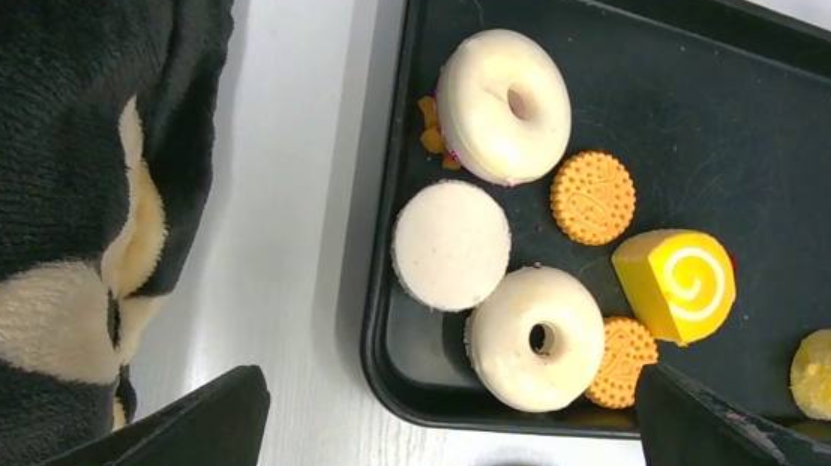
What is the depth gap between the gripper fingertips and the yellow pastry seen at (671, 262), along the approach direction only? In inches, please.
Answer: 5.4
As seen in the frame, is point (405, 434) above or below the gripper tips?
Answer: below
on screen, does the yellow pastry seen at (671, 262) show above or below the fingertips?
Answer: above
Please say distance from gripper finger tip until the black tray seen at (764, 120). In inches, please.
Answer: 12.8
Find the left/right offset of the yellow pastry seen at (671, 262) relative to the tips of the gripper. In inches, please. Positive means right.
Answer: 4.3
